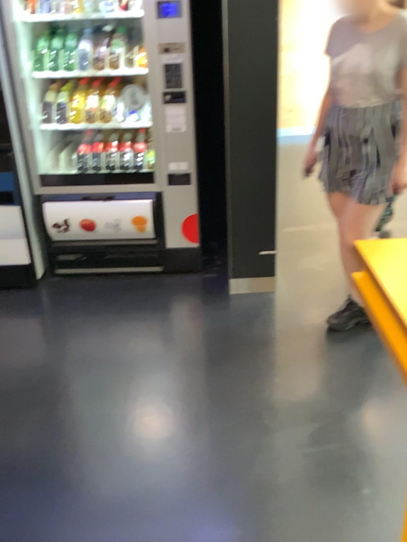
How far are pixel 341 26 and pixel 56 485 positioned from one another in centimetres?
204

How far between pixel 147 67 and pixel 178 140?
40 cm

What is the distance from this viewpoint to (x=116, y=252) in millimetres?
3475

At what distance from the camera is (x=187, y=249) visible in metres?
3.48

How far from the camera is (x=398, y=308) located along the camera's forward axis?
4.11 feet

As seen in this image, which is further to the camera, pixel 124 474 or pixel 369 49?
pixel 369 49

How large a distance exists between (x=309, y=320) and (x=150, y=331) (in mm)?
778

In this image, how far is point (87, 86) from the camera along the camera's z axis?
10.9 feet

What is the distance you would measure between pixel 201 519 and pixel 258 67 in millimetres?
1912

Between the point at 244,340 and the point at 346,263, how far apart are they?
620 mm

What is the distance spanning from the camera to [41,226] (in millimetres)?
3307

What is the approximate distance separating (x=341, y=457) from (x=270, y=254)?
1374 mm

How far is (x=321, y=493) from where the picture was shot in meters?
1.95

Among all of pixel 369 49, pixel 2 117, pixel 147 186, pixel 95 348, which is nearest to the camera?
pixel 369 49

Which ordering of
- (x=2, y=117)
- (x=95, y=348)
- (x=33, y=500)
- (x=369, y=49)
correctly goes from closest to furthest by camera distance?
1. (x=33, y=500)
2. (x=369, y=49)
3. (x=95, y=348)
4. (x=2, y=117)

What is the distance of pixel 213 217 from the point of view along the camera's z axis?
12.8ft

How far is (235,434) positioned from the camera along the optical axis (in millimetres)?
2224

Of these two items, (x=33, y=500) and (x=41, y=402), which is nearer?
(x=33, y=500)

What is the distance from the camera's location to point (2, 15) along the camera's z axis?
2.90 m

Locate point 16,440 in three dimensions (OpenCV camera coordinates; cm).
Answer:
(-70, 63, 223)

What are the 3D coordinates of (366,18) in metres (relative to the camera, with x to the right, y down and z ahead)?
(0.63, -0.98, 2.33)

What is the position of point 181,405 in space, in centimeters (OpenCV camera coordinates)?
(-9, 54, 239)

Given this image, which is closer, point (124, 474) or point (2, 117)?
point (124, 474)
